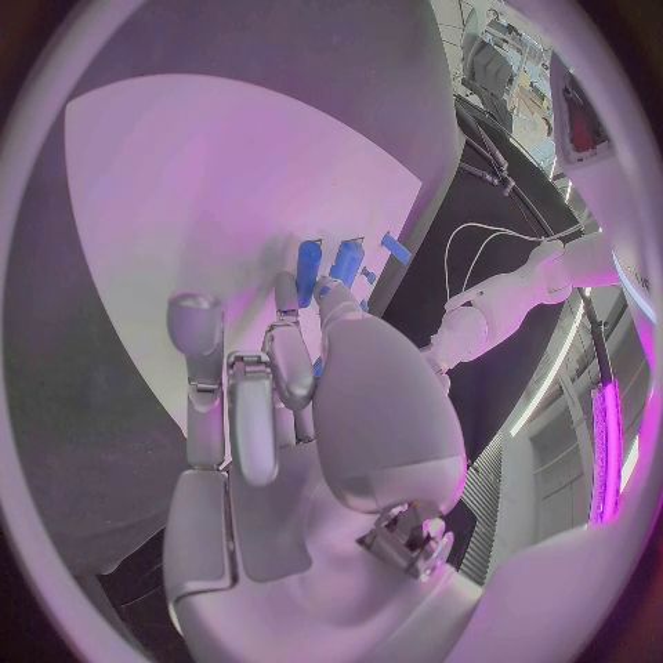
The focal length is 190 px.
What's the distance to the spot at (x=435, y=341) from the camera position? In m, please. 0.318 m
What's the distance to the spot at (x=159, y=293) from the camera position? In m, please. 0.066 m
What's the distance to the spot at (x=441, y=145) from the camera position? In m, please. 0.227 m
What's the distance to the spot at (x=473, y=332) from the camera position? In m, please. 0.270 m
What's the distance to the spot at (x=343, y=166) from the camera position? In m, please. 0.112 m
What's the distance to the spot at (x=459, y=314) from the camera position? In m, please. 0.290 m
